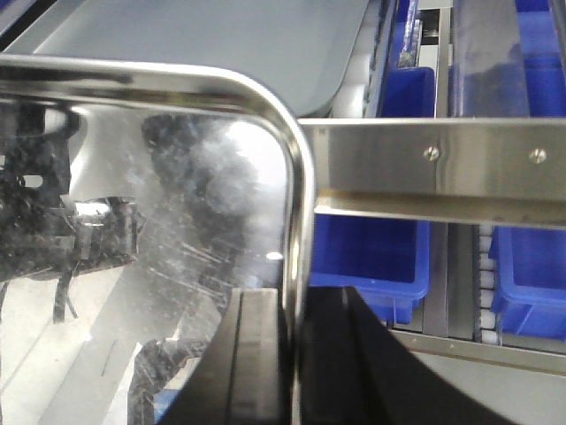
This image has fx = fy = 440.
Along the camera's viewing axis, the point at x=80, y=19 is 44.7 centimetres out.
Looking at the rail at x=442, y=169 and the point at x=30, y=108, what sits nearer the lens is the point at x=30, y=108.
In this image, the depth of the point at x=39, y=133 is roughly 18.8 centimetres.
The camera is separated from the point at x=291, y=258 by 12.0 centimetres.
